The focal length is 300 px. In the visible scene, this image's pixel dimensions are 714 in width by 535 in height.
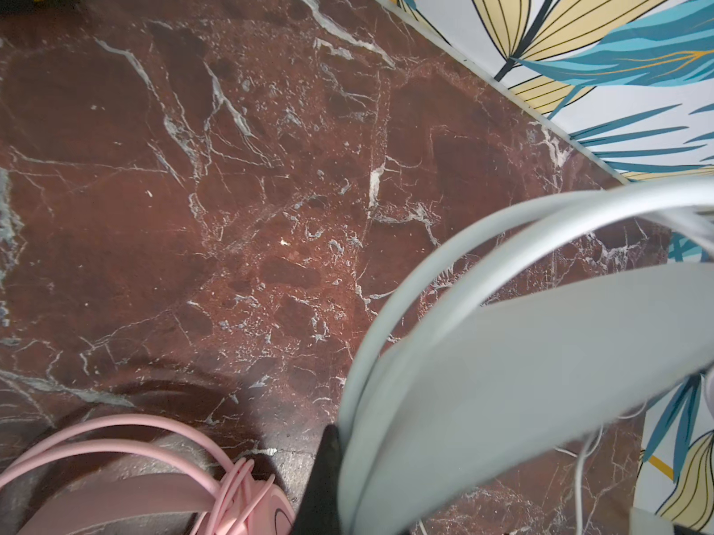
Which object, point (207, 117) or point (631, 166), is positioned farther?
point (631, 166)

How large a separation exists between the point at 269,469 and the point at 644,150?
2.125ft

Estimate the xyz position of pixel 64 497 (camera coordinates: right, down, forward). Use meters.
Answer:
(-0.191, 0.140, 0.189)

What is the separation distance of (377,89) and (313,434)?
31.1cm

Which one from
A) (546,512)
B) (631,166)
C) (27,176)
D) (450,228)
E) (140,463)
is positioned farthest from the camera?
(631,166)

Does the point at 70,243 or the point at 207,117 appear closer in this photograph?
the point at 70,243

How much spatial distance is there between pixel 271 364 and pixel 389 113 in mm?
249

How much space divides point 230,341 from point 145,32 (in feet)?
0.717

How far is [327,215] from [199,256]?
0.363 feet

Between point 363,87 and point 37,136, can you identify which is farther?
point 363,87

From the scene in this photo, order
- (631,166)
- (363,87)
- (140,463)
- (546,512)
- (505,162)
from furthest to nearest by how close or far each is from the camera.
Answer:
(631,166) > (546,512) > (505,162) > (363,87) > (140,463)

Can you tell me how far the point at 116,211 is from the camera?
20.2 cm

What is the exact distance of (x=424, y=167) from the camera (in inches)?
12.66

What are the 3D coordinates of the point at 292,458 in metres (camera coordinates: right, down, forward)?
(-0.058, 0.158, 0.265)

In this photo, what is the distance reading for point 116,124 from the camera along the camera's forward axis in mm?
201

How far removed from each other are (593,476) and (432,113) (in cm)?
58.1

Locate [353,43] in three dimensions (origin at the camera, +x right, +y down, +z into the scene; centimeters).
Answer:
(-0.4, -19.6, 28.0)

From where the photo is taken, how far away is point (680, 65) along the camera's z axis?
332 mm

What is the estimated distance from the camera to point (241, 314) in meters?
0.242

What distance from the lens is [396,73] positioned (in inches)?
11.90

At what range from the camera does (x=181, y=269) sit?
0.222 metres

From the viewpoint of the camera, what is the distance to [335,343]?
0.281 m

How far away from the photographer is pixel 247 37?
9.37 inches
